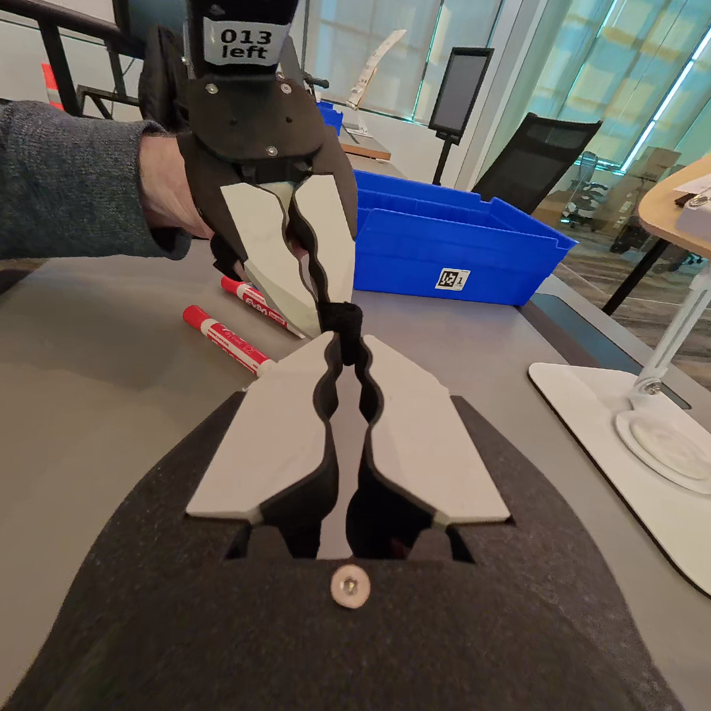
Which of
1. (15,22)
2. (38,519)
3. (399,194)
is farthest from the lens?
(15,22)

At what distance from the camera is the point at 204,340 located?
0.923 ft

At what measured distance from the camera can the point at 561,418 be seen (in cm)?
30.4

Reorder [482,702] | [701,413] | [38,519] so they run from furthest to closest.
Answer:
1. [701,413]
2. [38,519]
3. [482,702]

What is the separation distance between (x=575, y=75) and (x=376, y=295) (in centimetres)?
580.1

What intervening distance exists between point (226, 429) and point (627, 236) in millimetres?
5653

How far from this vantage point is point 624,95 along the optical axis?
4.40 m

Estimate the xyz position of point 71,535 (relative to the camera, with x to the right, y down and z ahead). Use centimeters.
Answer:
(-14.0, 8.9, 15.1)

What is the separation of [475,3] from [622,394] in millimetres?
5627

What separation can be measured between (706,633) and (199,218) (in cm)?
39.2

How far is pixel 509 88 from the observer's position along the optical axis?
4.25 m

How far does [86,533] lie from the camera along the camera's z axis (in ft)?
0.50

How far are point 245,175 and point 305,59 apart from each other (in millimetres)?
5196

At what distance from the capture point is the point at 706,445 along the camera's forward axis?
1.017 feet

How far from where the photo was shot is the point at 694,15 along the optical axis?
13.065 ft

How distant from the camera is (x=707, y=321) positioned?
2.94 metres

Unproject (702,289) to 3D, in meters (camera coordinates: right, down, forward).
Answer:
(0.280, -0.053, 0.270)

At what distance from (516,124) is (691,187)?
5416 millimetres

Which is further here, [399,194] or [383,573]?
[399,194]

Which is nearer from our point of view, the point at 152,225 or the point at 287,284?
the point at 287,284

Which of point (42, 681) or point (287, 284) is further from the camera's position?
point (287, 284)

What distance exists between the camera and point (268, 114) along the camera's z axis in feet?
0.59

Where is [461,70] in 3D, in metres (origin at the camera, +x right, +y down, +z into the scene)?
(0.478, -1.301, 1.528)
